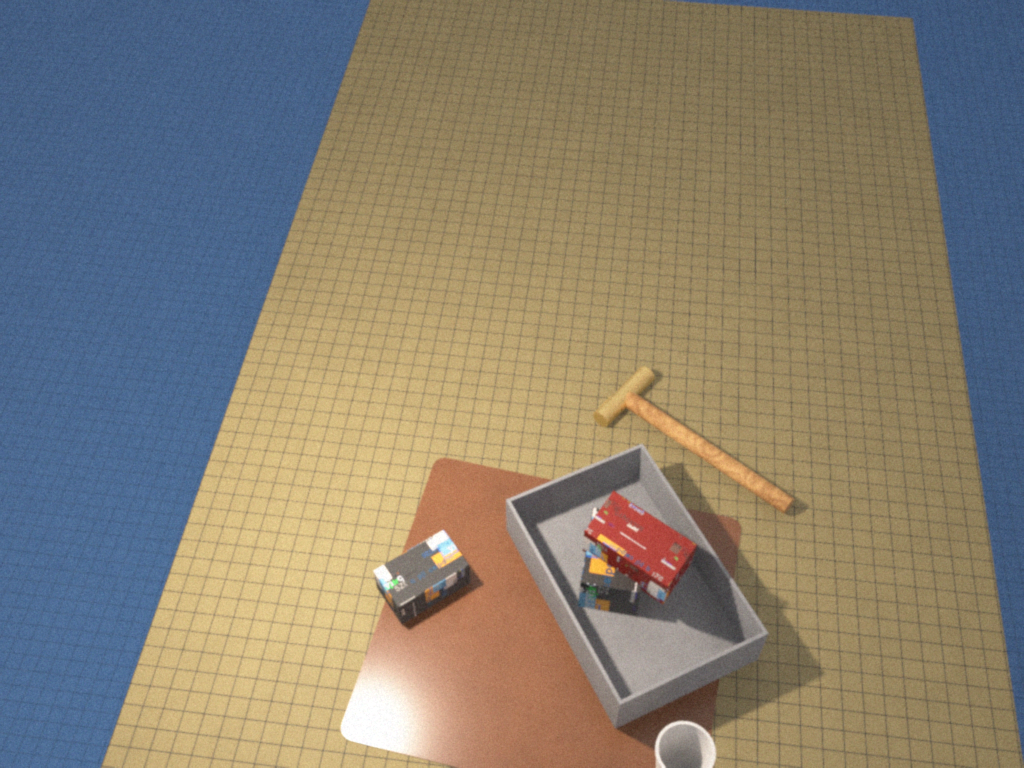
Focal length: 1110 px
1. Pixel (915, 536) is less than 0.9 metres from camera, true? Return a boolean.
false
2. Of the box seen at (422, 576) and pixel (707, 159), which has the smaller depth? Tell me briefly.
The box seen at (422, 576), I think.
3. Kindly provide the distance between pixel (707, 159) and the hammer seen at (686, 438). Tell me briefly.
Around 0.6 metres, point to point.
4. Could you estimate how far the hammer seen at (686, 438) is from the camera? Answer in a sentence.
It's roughly 1.5 metres from the lens.
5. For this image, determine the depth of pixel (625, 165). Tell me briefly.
Roughly 1.9 metres from the viewpoint.
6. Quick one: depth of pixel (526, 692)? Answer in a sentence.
The depth is 1.3 metres.
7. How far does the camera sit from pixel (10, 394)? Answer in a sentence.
The camera is 2.5 metres from pixel (10, 394).
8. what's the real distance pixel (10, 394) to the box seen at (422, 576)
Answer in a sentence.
I'd say 1.5 metres.
